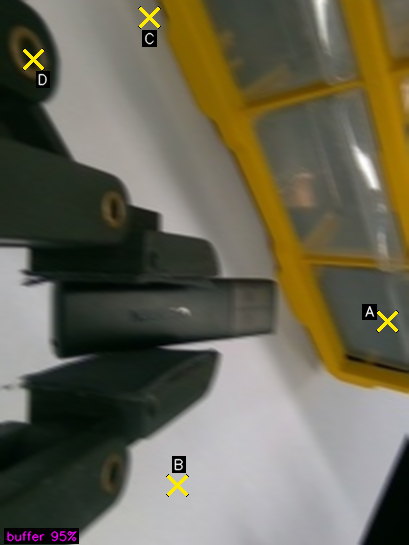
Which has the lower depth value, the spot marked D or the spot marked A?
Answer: the spot marked D
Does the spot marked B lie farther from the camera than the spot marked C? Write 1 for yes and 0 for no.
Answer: 1
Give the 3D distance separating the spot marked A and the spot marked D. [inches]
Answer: 12.6 inches
